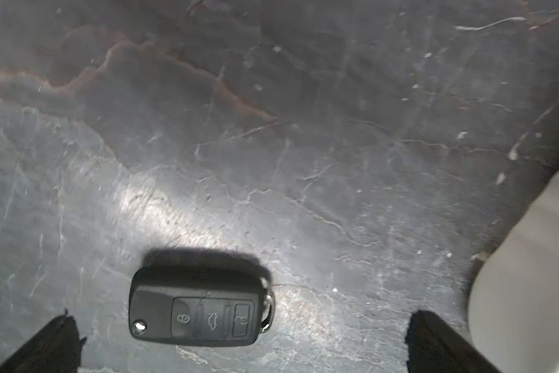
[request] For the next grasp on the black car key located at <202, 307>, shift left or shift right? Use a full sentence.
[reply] In this image, the black car key located at <202, 307> sits on the gripper's left.
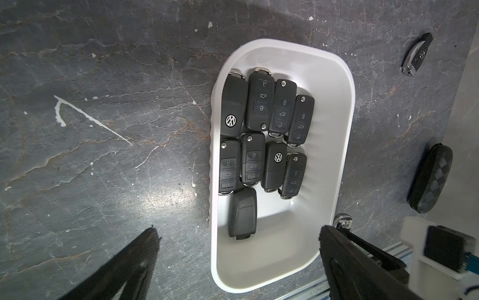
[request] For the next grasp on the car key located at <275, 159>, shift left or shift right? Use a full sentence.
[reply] In this image, the car key located at <275, 159> sits on the gripper's right.
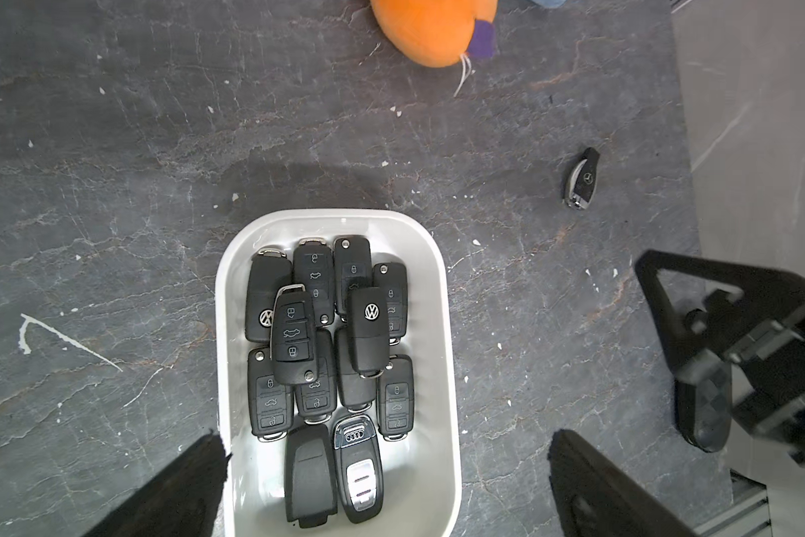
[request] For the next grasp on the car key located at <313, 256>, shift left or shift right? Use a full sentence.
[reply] In this image, the car key located at <313, 256> sits on the gripper's left.
